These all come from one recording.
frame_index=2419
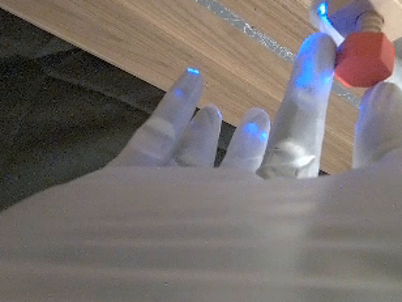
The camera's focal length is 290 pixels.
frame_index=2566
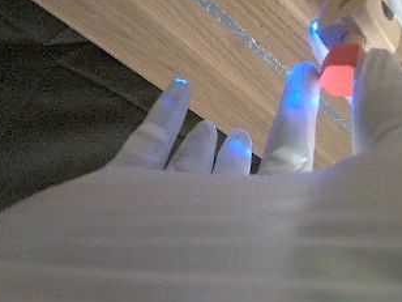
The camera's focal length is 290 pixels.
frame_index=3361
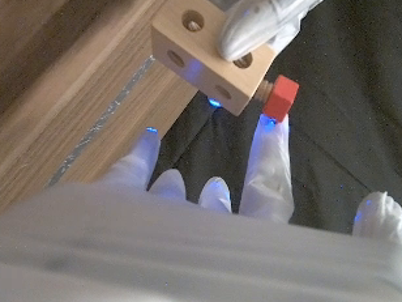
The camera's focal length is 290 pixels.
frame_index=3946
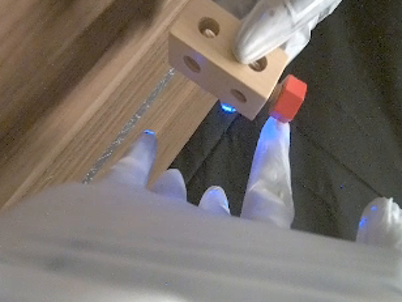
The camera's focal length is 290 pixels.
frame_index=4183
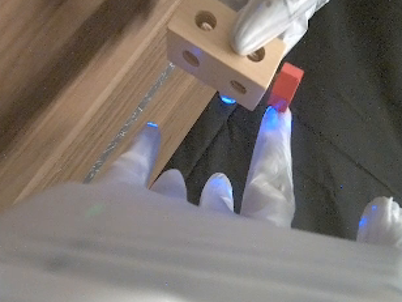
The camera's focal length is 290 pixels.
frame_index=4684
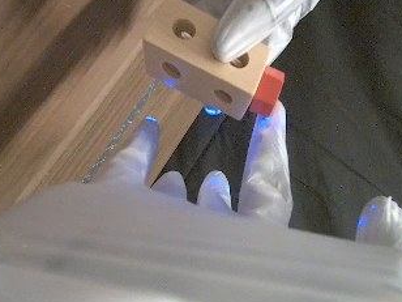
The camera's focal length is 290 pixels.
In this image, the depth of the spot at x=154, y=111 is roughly 43.2 centimeters.
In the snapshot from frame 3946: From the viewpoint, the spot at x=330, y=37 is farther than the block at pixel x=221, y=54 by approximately 54.3 centimeters.
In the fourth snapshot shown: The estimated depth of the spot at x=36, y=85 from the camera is 21.4 centimeters.
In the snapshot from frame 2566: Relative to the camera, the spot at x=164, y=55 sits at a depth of 48.6 centimeters.
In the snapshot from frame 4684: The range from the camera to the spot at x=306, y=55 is 69.7 centimeters.
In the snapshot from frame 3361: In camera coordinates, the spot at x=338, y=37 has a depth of 69.2 centimeters.
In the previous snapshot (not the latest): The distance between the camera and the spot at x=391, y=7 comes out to 71.8 centimeters.
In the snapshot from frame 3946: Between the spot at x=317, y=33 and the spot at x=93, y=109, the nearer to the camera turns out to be the spot at x=93, y=109.
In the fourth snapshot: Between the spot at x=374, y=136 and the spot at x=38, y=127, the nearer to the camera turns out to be the spot at x=38, y=127.
